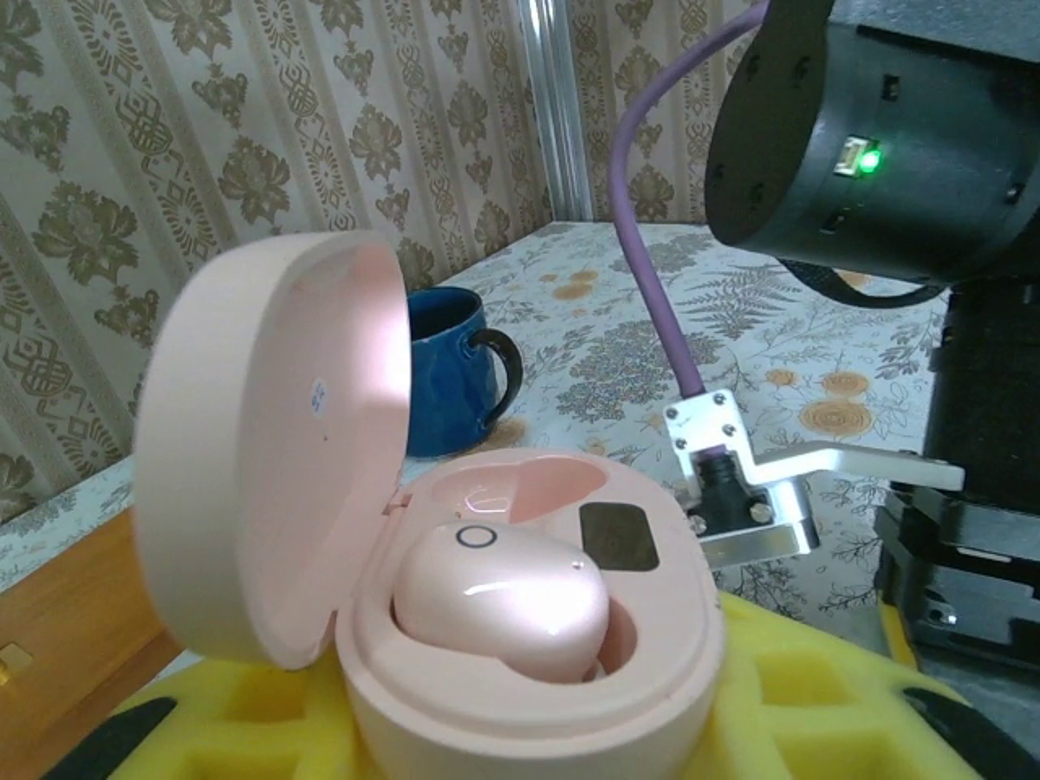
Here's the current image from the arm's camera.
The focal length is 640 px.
[request] From the camera's view, which side of the lid faces away from the earbud at (511,593), right or left, so a sideways reach there won't hit the earbud at (511,593)?
[reply] left
[request] Suppose a robot must pull the lid, not push it, so it lines up with the image centre. Which side of the lid should the gripper hold, right or left?
[reply] right
[request] If the lens is focused on the blue mug, should I tell the photographer to turn the focus farther or nearer to sharpen the lid?
[reply] nearer
[request] Moving straight from the camera at a steady speed, which of the lid or the blue mug would be reached later?
[reply] the blue mug
